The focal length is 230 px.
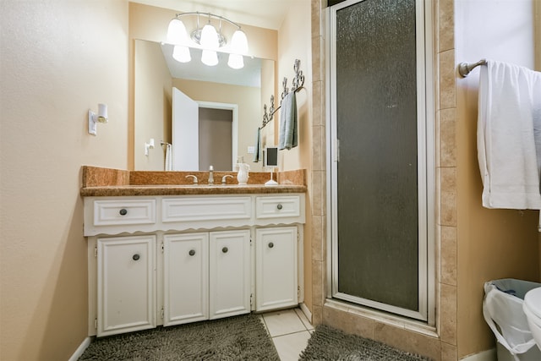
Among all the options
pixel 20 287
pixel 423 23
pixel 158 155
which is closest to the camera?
pixel 20 287

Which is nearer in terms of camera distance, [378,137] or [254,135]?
[378,137]

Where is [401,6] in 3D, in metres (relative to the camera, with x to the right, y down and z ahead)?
(0.69, -0.91, 1.19)

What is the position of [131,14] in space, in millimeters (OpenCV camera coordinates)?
(-1113, -1327, 1816)

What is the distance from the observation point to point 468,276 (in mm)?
1050

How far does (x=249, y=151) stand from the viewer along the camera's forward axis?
208 centimetres

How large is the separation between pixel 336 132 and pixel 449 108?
534 millimetres

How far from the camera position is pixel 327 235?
1382 millimetres

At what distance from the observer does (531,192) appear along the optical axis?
38.0 inches

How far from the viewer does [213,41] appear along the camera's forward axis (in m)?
1.96

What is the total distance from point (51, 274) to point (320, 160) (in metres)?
1.40

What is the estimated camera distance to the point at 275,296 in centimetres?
150

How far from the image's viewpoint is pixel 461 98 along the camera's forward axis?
1.04 m

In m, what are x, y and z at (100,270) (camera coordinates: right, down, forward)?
(-0.91, 0.48, 1.21)

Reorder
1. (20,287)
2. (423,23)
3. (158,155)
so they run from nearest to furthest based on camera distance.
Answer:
(20,287)
(423,23)
(158,155)

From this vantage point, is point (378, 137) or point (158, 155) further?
point (158, 155)

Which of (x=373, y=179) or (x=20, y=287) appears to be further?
(x=373, y=179)

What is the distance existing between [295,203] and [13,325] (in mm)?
1323

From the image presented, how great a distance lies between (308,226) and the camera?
151cm

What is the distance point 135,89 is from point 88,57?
58 centimetres

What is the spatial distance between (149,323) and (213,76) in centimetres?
188

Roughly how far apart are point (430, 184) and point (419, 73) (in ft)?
1.84

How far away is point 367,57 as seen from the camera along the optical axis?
1276mm
